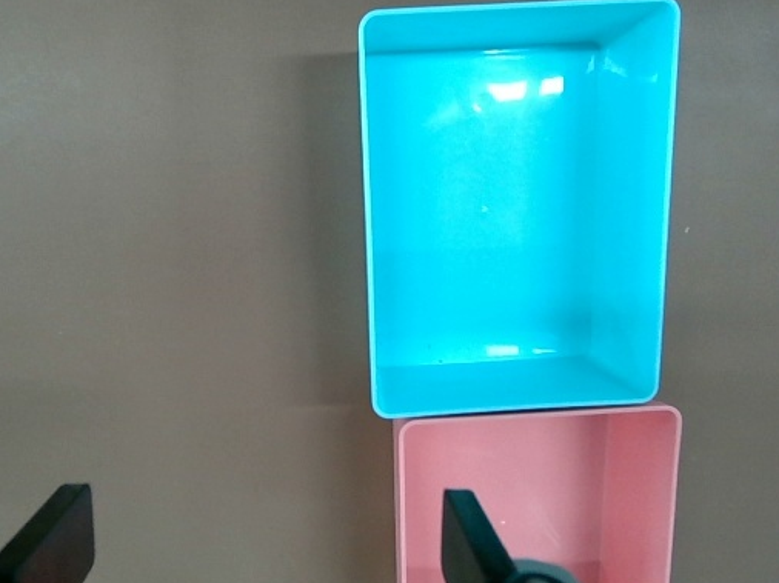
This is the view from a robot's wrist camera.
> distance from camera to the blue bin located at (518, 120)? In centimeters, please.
about 54.9 centimeters
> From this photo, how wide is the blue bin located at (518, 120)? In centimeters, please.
about 24.9 centimeters
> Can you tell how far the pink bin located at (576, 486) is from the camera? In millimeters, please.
about 613 millimeters
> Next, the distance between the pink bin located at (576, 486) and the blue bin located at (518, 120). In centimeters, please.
about 37.6 centimeters
